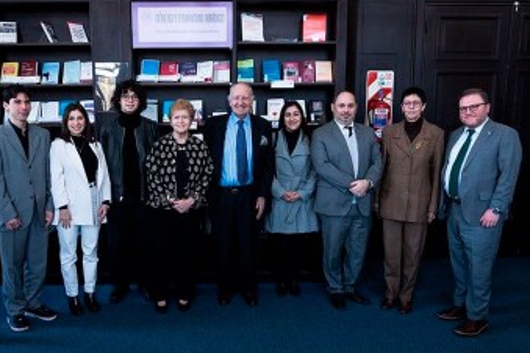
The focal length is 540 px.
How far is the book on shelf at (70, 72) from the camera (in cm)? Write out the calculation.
Opposite edges: (71, 60), (71, 84)
Real size ~ 21.0 cm
Size in pixels = 84 - 60 = 24 px
Depth = focal length * real size / size in pixels = 540 * 21.0 / 24 = 472.5 cm
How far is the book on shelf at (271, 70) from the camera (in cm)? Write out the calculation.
Opposite edges: (270, 59), (270, 82)
Real size ~ 21.3 cm
Size in pixels = 82 - 59 = 23 px
Depth = focal length * real size / size in pixels = 540 * 21.3 / 23 = 500.1 cm
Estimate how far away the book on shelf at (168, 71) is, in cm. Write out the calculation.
Opposite edges: (158, 75), (180, 75)
Real size ~ 19.3 cm
Size in pixels = 180 - 158 = 22 px
Depth = focal length * real size / size in pixels = 540 * 19.3 / 22 = 473.7 cm
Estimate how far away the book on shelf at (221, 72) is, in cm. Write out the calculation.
Opposite edges: (221, 60), (221, 83)
Real size ~ 20.0 cm
Size in pixels = 83 - 60 = 23 px
Depth = focal length * real size / size in pixels = 540 * 20.0 / 23 = 469.6 cm
